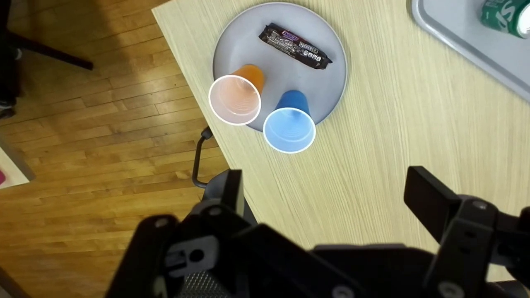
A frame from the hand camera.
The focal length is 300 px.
The round grey plate located at (325, 93), compared to the orange cup located at (234, 99), appears on the right side in the image.
The way the blue cup located at (290, 130) must go, vertically in the frame, to land at the dark wrapped snack bar is up.
Toward the dark wrapped snack bar located at (295, 45), the round grey plate located at (325, 93) needs a camera-frame move of 6 cm to the left, 8 cm up and 5 cm back.
